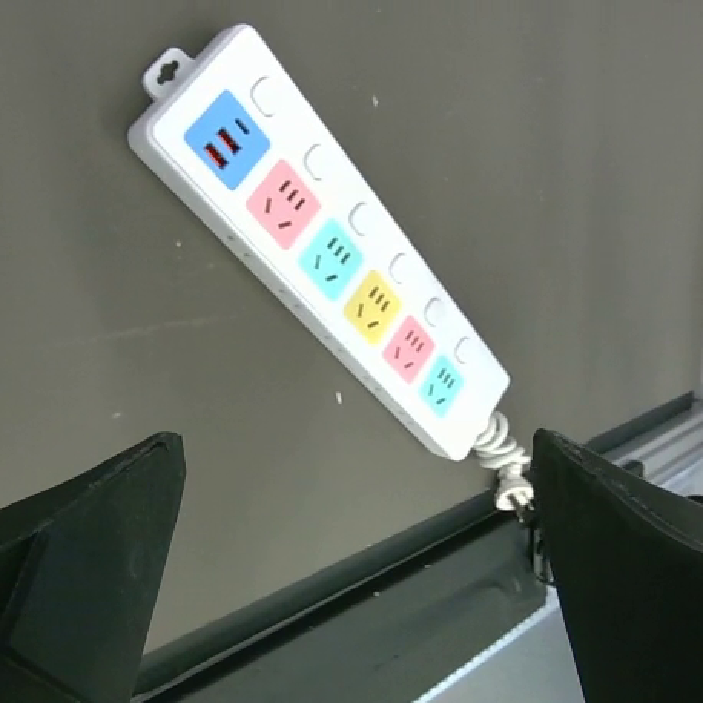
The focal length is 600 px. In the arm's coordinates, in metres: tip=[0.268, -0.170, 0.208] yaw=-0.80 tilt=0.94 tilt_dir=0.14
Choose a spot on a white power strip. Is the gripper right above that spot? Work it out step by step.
White power strip: at (229, 134)
Where the gripper would land: (116, 360)
Offset right in the picture ≈ 0.047 m
Offset up in the picture ≈ 0.107 m
Picture right, in the arm's axes = (cos(yaw), sin(yaw)) = (cos(-0.80), sin(-0.80)) = (0.697, -0.717)
Picture up, in the arm's axes = (-sin(yaw), cos(yaw)) = (0.717, 0.697)
Move = offset right * picture right + offset up * picture up = 0.047 * (0.697, -0.717) + 0.107 * (0.717, 0.697) = (0.109, 0.041) m
Goal = tip + move = (0.268, -0.170) + (0.109, 0.041) = (0.377, -0.129) m
Distance to move = sqrt(0.109^2 + 0.041^2) = 0.116 m
Lined up (within 0.02 m)? 0.116 >= 0.02, so no
